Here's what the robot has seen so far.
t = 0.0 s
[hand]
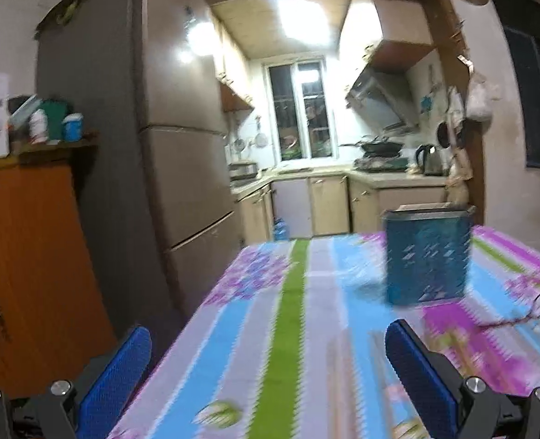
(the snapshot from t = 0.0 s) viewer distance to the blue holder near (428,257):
0.36 metres
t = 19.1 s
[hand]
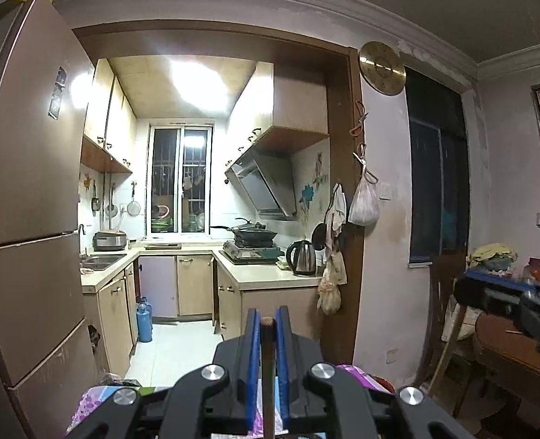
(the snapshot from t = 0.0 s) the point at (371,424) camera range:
0.19 metres
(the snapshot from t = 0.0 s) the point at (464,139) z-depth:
1.25 metres
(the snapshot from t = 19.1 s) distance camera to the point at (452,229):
1.78 metres
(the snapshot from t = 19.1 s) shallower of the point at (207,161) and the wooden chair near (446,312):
the wooden chair near (446,312)
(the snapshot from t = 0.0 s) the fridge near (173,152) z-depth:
0.80 metres
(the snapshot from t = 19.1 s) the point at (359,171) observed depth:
1.38 metres
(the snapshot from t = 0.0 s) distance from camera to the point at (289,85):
3.35 metres
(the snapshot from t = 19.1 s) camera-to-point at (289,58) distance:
1.47 metres
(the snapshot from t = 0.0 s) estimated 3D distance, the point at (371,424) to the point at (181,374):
0.23 metres
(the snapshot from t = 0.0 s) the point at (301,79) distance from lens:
3.31 metres
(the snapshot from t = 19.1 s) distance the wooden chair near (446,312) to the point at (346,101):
1.43 metres
